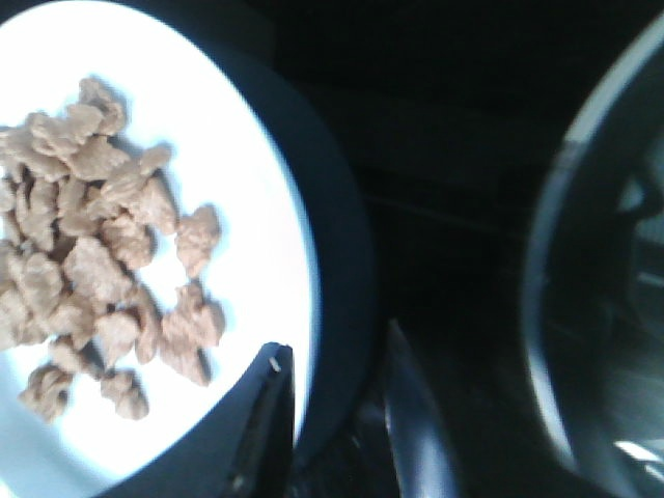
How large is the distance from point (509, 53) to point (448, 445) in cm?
10.1

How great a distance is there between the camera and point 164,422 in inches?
7.35

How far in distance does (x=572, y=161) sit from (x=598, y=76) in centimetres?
2.3

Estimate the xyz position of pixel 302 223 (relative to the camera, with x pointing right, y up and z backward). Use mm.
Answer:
(-7, 4, -136)

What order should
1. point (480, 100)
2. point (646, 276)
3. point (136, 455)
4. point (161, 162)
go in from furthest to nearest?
1. point (136, 455)
2. point (161, 162)
3. point (480, 100)
4. point (646, 276)

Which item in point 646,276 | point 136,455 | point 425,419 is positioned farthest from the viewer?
point 136,455

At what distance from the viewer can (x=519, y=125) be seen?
0.134m

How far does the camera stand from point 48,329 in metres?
0.203

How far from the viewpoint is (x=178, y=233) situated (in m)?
0.174

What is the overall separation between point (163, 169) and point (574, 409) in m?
0.143

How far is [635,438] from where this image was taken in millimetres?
120

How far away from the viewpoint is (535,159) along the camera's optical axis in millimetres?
133

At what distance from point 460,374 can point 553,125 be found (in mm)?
72

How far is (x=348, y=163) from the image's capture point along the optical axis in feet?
0.508

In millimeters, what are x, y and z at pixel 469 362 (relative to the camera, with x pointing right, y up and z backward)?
(39, -35, -144)

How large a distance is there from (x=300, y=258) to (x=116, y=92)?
0.098 metres

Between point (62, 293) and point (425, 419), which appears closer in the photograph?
point (425, 419)

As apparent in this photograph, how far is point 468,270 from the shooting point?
0.142m

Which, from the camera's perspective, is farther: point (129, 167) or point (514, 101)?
point (129, 167)

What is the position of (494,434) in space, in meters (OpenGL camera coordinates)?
(0.025, -0.030, -0.078)

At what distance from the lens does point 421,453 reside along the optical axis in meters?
0.089

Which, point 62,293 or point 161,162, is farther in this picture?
point 62,293

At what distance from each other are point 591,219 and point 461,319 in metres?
0.043
